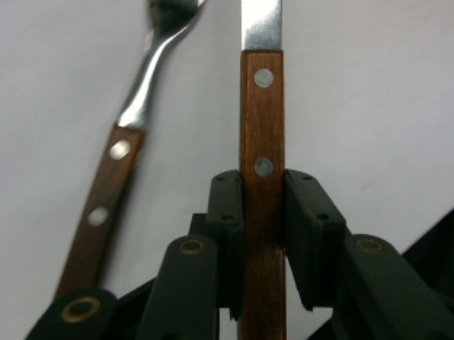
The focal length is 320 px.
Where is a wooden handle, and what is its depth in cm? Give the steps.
Location: (80, 276)
Edge pixels: (83, 210), (113, 220)
Apparent span = √((113 − 83)² + (220 − 210)²) = 32 px
Physical span ≈ 1.2 cm
Distance from the camera = focal length × physical span / apparent span = 320 × 1.2 / 32 = 12.0 cm
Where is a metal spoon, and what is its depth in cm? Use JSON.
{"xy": [117, 162], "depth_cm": 12.4}
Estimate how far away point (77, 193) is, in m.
0.13
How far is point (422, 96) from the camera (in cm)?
14.9
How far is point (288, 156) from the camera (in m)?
0.14
